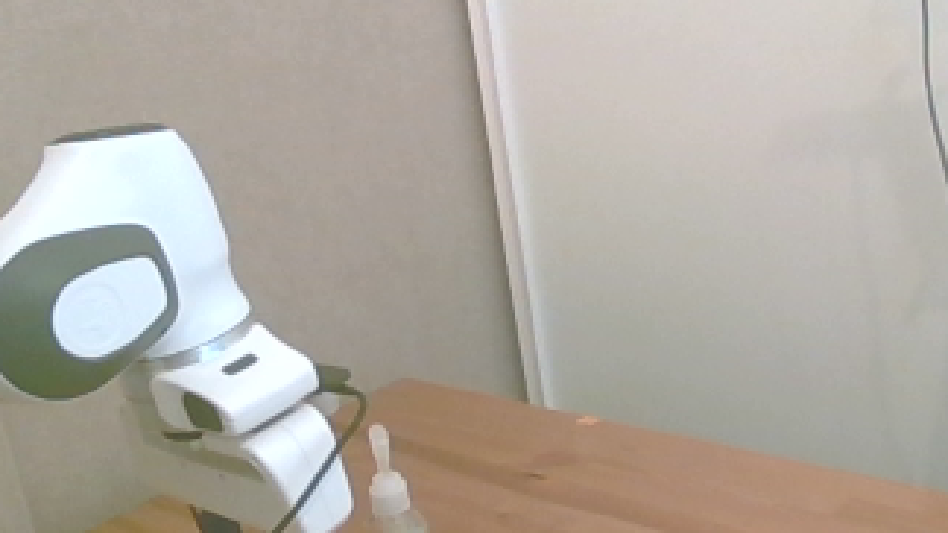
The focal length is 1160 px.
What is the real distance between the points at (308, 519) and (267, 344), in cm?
10.9
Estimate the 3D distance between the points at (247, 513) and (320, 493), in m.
0.068
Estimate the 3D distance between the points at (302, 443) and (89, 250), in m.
0.162
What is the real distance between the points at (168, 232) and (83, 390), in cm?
10.1
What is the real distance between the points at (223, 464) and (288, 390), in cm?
8.3
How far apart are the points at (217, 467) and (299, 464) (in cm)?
7.9
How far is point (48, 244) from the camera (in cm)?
59.4
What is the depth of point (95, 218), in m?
0.625
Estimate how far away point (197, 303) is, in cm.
67.9
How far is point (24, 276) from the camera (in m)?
0.580
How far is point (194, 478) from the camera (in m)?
0.745
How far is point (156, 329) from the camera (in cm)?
63.3
